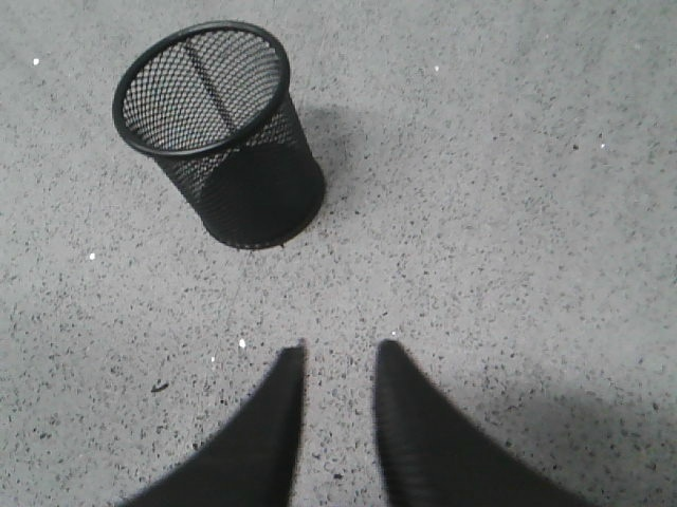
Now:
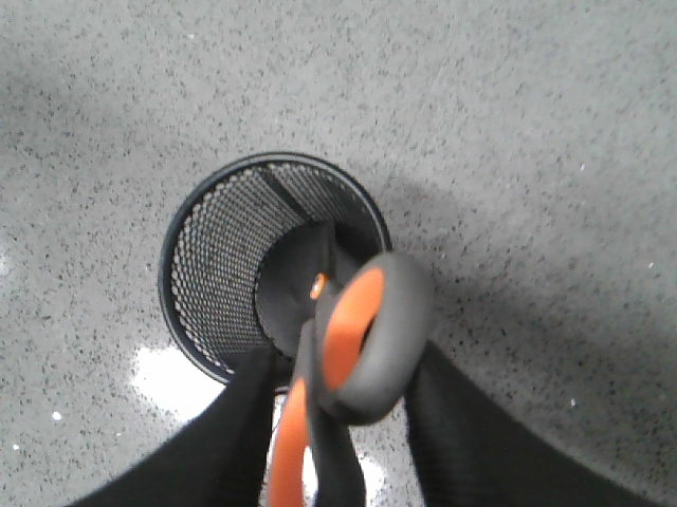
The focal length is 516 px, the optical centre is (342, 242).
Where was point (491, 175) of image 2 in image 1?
[375, 88]
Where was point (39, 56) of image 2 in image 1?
[6, 102]
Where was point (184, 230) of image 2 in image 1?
[130, 87]
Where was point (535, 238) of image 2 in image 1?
[418, 116]
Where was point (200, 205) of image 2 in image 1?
[141, 70]
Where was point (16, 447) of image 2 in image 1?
out of view
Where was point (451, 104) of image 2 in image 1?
[336, 55]
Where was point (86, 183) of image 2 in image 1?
[48, 172]
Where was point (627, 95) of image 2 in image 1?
[457, 22]
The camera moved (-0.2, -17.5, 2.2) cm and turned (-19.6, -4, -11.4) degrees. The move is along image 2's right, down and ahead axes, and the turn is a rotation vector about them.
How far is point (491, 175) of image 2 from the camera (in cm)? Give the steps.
Same point in image 1: (375, 88)
Lens distortion: small
Without the rotation = (375, 88) rotated by (19.6, 4, 11.4) degrees = (477, -121)
Parallax in y = -121 - 175 = -296 px
Pixels from centre = -121 - 242 = -363 px
Depth = (focal length * move down - pixels from centre * move ahead) / parallax = (516 * (-17.5) - (-363) * 2.2) / (-296) = (-9030 - (-798.6)) / (-296) = -8231.4 / (-296) = 27.8 cm
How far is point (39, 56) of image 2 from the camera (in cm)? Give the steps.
Same point in image 1: (6, 102)
Lens distortion: small
Without the rotation = (6, 102) rotated by (19.6, 4, 11.4) degrees = (54, -179)
Parallax in y = -179 - 56 = -235 px
Pixels from centre = -179 - 242 = -421 px
Depth = (focal length * move down - pixels from centre * move ahead) / parallax = (516 * (-17.5) - (-421) * 2.2) / (-235) = (-9030 - (-926.2)) / (-235) = -8103.8 / (-235) = 34.5 cm
